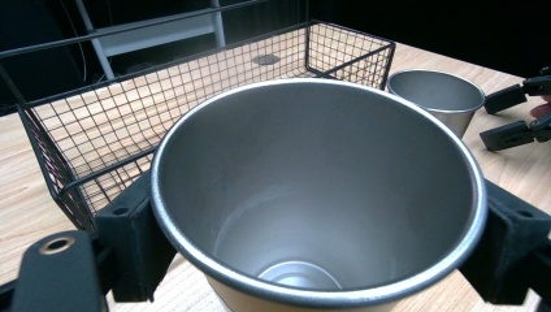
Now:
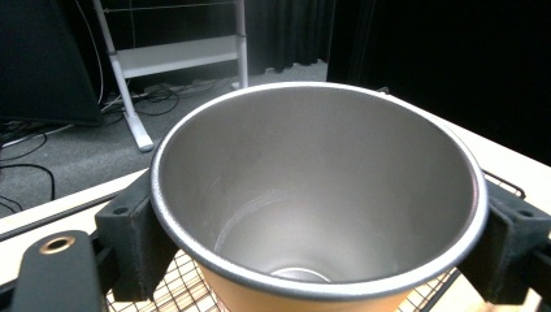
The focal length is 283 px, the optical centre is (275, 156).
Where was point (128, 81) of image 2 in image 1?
[110, 59]
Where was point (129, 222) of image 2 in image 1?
on the gripper
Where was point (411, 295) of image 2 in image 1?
hidden
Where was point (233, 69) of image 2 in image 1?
[211, 42]
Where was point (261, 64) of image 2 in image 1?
[240, 38]
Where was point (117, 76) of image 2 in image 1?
[99, 53]
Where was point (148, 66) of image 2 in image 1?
[128, 43]
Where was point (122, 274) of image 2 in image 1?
on the gripper
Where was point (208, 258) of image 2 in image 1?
on the gripper
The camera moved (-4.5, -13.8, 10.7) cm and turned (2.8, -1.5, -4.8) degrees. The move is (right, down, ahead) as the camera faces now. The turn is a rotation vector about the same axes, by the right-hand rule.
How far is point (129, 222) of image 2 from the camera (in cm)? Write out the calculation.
Same point in image 1: it moves with the camera, so can't triangulate
Estimated depth ≈ 6.4 cm
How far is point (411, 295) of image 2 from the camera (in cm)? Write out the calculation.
Same point in image 1: hidden, so can't triangulate
Estimated depth ≈ 24.3 cm
